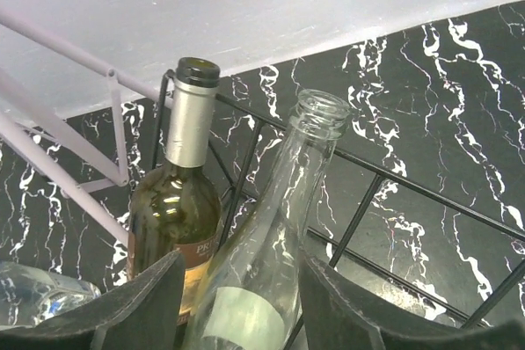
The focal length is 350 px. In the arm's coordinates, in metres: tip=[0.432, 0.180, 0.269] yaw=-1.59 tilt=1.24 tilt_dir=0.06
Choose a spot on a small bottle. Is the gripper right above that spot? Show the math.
Small bottle: at (244, 314)
Spot straight below the gripper: (272, 291)
Gap right in the image ≈ -0.024 m
Gap up in the image ≈ -0.012 m
Image right, in the arm's axes = (cos(yaw), sin(yaw)) = (cos(-1.59), sin(-1.59)) = (-0.019, -1.000)
Image up, in the arm's axes = (-sin(yaw), cos(yaw)) = (1.000, -0.019)
Move = gap right · image right + gap up · image up = -0.024 · (-0.019, -1.000) + (-0.012) · (1.000, -0.019) = (-0.012, 0.024) m
Goal = tip + move = (0.432, 0.180) + (-0.012, 0.024) = (0.420, 0.204) m
Distance to move = √((-0.012)² + 0.024²) = 0.027 m
Lined up (within 0.02 m)? 0.027 ≥ 0.02, so no
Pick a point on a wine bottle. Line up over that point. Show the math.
Wine bottle: at (176, 211)
Spot straight below the gripper: (272, 291)
Gap right in the image ≈ -0.066 m
Gap up in the image ≈ 0.057 m
Image right, in the arm's axes = (cos(yaw), sin(yaw)) = (cos(-1.59), sin(-1.59)) = (-0.019, -1.000)
Image up, in the arm's axes = (-sin(yaw), cos(yaw)) = (1.000, -0.019)
Move = gap right · image right + gap up · image up = -0.066 · (-0.019, -1.000) + 0.057 · (1.000, -0.019) = (0.058, 0.065) m
Goal = tip + move = (0.432, 0.180) + (0.058, 0.065) = (0.490, 0.245) m
Distance to move = √(0.058² + 0.065²) = 0.087 m
Lined up to begin with (within 0.02 m)? 0.087 ≥ 0.02, so no
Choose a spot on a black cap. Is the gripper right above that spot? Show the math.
Black cap: at (200, 72)
Spot straight below the gripper: (272, 291)
Gap right in the image ≈ -0.029 m
Gap up in the image ≈ 0.122 m
Image right, in the arm's axes = (cos(yaw), sin(yaw)) = (cos(-1.59), sin(-1.59)) = (-0.019, -1.000)
Image up, in the arm's axes = (-sin(yaw), cos(yaw)) = (1.000, -0.019)
Move = gap right · image right + gap up · image up = -0.029 · (-0.019, -1.000) + 0.122 · (1.000, -0.019) = (0.123, 0.027) m
Goal = tip + move = (0.432, 0.180) + (0.123, 0.027) = (0.555, 0.207) m
Distance to move = √(0.123² + 0.027²) = 0.126 m
Lined up (within 0.02 m)? 0.126 ≥ 0.02, so no
